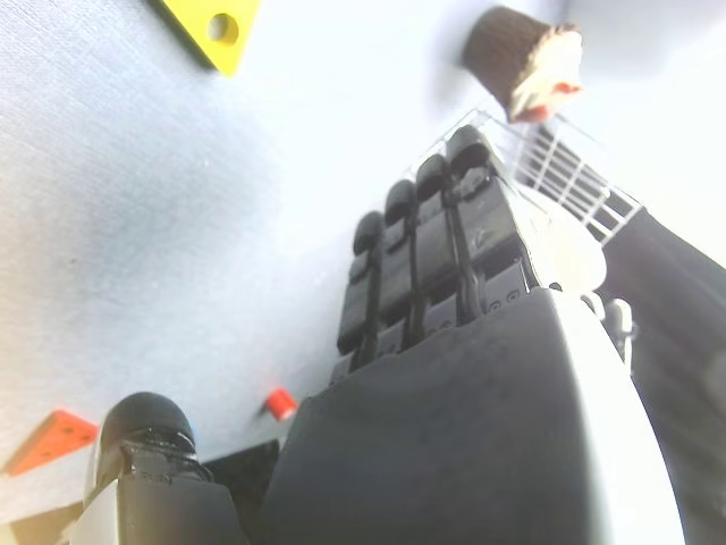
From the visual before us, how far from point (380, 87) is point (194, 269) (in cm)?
15.8

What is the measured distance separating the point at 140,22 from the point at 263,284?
18.4 centimetres

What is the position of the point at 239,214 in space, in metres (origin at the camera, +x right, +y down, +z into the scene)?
(-0.087, -0.044, 0.220)

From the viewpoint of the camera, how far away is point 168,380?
0.286m

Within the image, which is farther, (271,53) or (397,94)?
(397,94)

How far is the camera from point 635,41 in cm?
30.9

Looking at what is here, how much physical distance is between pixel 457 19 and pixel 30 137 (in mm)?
231

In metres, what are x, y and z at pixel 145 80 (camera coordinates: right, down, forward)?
(-0.090, -0.078, 0.138)

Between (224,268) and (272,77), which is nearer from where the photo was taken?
(272,77)

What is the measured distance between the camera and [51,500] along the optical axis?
0.285 m

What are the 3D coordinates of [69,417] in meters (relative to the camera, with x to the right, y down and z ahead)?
(-0.200, 0.081, 0.231)

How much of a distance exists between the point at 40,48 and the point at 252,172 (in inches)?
3.92

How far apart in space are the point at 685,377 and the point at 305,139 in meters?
0.881

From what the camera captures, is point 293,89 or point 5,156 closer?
point 5,156

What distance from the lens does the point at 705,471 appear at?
72.0cm

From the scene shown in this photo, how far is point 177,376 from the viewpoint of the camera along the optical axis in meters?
0.292

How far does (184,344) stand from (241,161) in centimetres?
14.8

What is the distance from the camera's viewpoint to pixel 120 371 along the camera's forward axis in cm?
24.1

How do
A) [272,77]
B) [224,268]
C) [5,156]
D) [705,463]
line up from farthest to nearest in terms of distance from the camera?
1. [705,463]
2. [224,268]
3. [272,77]
4. [5,156]

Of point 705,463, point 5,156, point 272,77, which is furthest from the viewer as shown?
point 705,463

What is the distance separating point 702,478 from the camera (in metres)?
0.722

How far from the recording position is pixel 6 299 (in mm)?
156

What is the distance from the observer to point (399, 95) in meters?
0.246
